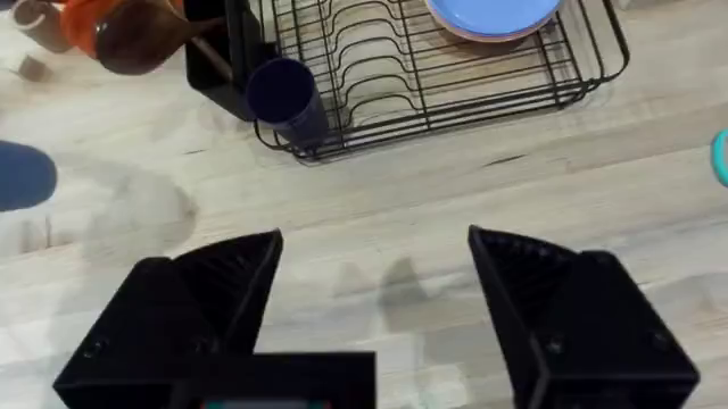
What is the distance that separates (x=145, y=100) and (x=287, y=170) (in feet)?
0.80

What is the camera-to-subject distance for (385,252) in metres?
0.50

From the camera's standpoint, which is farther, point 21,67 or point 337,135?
point 21,67

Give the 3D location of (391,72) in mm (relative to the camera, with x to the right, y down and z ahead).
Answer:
(30, -169, 555)

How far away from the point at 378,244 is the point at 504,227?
15.1 cm

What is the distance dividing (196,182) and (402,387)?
1.202 ft

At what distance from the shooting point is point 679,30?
519 mm

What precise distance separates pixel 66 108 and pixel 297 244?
1.351ft

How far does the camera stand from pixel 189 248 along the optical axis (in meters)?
0.54

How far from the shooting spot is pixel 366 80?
0.56 m

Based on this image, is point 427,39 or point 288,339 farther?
point 427,39

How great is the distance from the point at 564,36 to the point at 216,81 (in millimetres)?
436

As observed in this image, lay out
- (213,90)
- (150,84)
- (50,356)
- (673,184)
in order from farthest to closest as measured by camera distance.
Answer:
1. (150,84)
2. (50,356)
3. (673,184)
4. (213,90)

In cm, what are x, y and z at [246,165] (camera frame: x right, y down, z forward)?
(-16.3, -4.4, 55.2)

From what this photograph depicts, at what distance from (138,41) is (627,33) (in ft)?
1.83

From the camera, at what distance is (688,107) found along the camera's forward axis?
19.55 inches

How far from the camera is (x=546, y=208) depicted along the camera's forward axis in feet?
1.61

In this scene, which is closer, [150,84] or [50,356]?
[50,356]

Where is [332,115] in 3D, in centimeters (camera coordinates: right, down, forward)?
(-4.8, -11.0, 54.9)

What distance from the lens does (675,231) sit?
1.538 ft

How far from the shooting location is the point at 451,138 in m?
0.53

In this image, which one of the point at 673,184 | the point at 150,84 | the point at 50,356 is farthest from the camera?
the point at 150,84

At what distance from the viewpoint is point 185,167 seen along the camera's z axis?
561mm
